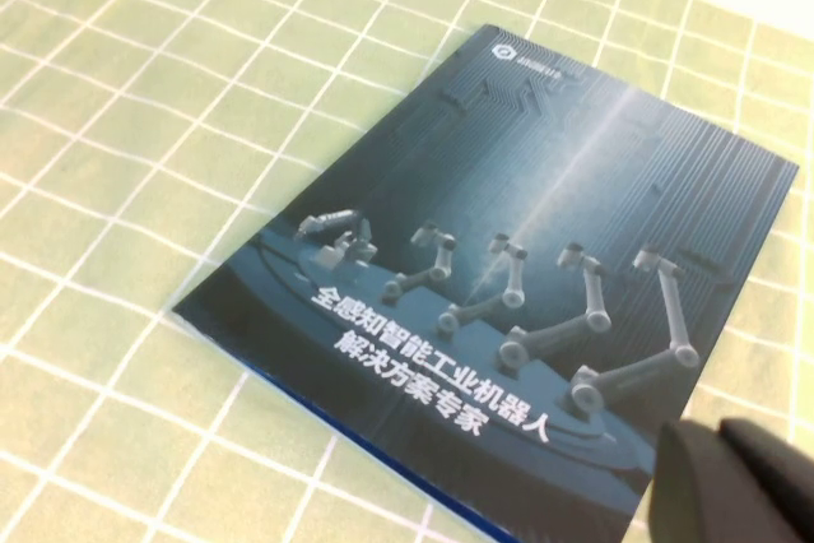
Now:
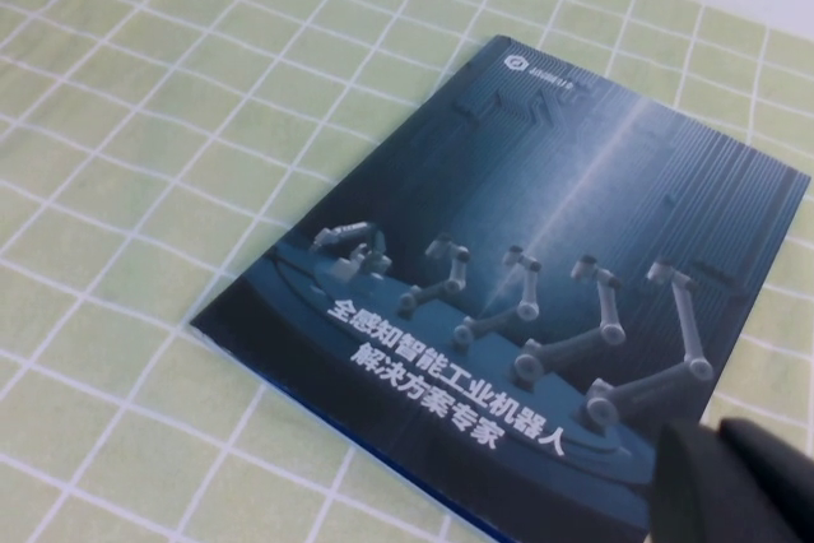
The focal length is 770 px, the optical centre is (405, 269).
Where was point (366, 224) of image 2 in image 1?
[351, 212]
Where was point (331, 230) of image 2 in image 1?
[316, 217]
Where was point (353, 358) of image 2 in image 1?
[337, 346]
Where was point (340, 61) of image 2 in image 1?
[327, 48]
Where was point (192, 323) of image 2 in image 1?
[174, 309]
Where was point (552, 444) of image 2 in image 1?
[536, 430]
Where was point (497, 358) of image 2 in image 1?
[482, 346]
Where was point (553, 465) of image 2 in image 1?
[537, 452]
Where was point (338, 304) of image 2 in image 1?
[322, 291]
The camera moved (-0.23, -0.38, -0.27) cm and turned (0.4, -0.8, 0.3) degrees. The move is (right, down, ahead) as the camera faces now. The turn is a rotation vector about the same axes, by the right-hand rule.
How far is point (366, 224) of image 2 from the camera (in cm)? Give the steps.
Same point in image 1: (351, 212)
Lens distortion: small
Corrected for the turn = (351, 212) rotated by (-0.4, 0.8, -0.3) degrees = (362, 218)
Parallax in y = 218 − 224 = -6 px, too small to triangulate
Estimated depth ≈ 41.8 cm
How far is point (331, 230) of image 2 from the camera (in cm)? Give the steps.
Same point in image 1: (316, 217)
Lens distortion: small
Corrected for the turn = (316, 217) rotated by (-0.4, 0.8, -0.3) degrees = (327, 223)
Parallax in y = 223 − 230 = -7 px, too small to triangulate
Estimated depth ≈ 41.3 cm
